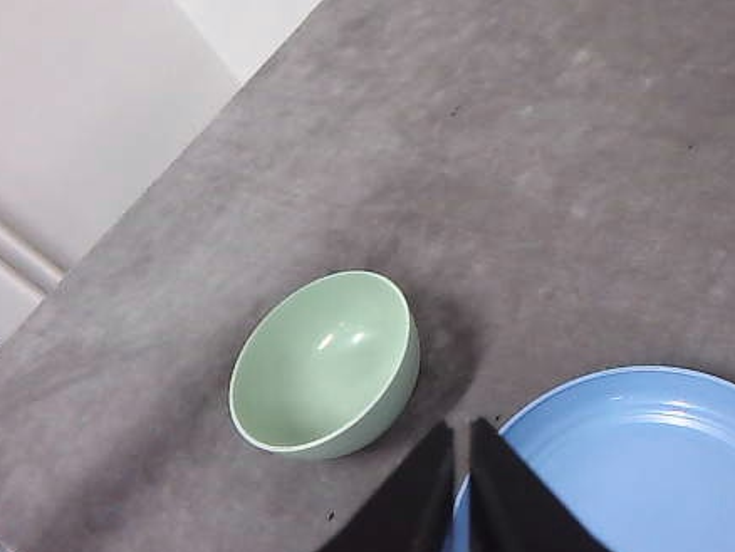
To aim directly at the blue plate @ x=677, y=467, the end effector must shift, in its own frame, down.
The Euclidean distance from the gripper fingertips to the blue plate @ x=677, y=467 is 31.1 centimeters.
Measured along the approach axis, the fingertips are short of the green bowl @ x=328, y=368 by 38.5 centimeters.
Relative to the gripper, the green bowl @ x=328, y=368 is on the left.
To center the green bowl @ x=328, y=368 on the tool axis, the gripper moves 9.5 centimeters to the left and 19.9 centimeters down.
